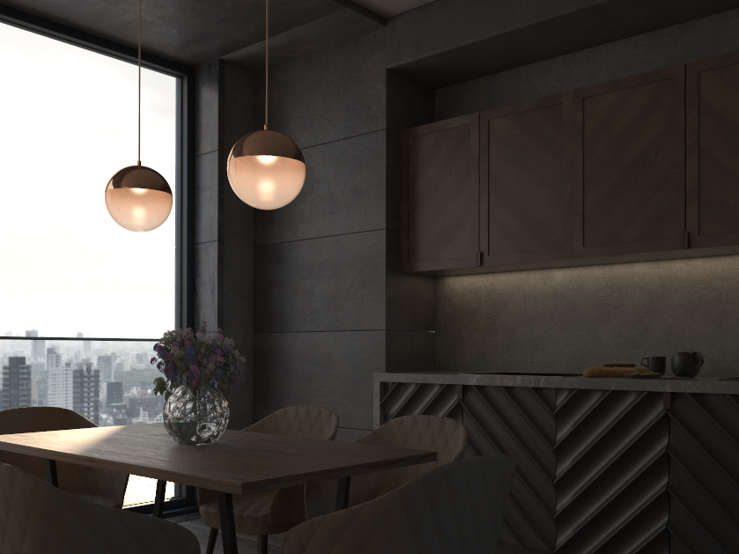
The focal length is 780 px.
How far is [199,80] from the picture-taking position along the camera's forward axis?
5404 mm

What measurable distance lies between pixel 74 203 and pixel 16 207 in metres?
0.36

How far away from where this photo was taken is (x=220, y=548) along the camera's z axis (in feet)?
13.6

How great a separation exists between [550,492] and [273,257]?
8.17ft

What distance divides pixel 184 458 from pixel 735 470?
2302 millimetres

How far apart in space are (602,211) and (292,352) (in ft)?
7.23

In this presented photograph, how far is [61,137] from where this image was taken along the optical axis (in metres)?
4.72

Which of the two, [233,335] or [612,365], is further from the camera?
[233,335]

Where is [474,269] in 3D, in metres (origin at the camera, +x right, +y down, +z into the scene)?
(0.61, -0.04, 4.55)

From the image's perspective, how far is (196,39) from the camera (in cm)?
497

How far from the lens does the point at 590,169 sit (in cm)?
398

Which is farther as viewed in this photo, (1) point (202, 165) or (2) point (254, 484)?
(1) point (202, 165)

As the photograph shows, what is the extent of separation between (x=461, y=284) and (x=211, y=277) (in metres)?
1.65

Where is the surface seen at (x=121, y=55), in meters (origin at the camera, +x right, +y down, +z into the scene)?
(-1.56, -1.39, 5.05)

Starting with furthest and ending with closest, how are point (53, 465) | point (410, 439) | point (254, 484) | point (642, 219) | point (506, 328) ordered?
point (506, 328)
point (642, 219)
point (410, 439)
point (53, 465)
point (254, 484)

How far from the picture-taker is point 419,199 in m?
4.68

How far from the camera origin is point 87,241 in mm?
4791

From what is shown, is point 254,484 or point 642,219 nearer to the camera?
point 254,484

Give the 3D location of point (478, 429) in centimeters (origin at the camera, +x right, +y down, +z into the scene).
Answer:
(57, 80, 402)

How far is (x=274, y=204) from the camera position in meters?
2.38

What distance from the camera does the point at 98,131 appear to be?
490 cm

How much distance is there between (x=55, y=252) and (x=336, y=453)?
9.77 feet

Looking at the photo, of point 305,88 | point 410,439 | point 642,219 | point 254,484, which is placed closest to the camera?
point 254,484
